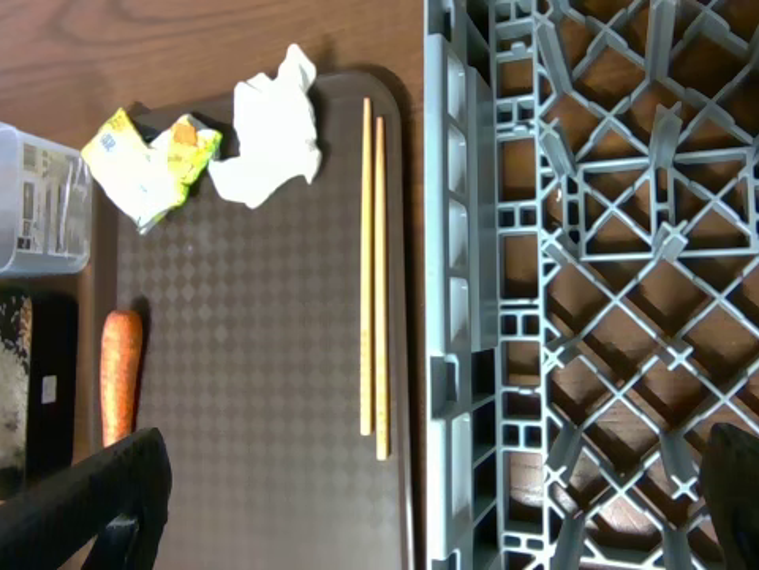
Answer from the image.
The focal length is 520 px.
Query: Which way, right or left, should the view swing so the shot moves off the orange carrot and onto the tissue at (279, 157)?
Result: Right.
Query: If only the right half of the picture were blacked out, would the orange carrot be mostly blacked out too?
Result: No.
Query: If the photo were a map with north at the top, would the orange carrot be north of the tissue?
Result: No.
